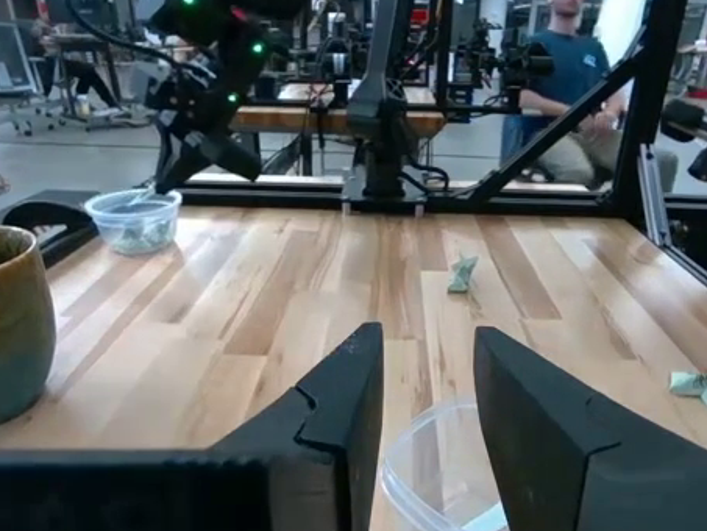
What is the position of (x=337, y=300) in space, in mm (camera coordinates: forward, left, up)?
(508, 14, -35)

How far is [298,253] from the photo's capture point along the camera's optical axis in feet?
1.996

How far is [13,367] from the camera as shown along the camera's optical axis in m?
0.334

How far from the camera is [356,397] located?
7.3 centimetres

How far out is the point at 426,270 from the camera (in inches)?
22.32

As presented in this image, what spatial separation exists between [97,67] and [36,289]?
505.9 centimetres

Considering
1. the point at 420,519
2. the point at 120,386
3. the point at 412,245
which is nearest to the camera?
the point at 420,519

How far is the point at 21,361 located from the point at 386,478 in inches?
9.88

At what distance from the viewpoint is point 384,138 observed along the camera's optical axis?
711mm

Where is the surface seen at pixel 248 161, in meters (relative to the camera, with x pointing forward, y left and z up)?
(0.539, 0.108, 0.109)

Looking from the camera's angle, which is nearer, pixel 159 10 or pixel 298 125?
pixel 159 10

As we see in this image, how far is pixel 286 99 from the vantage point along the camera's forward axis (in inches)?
69.46

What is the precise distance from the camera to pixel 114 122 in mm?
4757

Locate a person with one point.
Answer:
(568, 60)

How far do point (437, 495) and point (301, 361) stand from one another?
0.163 metres

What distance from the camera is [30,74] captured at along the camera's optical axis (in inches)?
169.81

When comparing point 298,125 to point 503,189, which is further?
point 298,125

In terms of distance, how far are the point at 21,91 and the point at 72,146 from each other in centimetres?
69.9
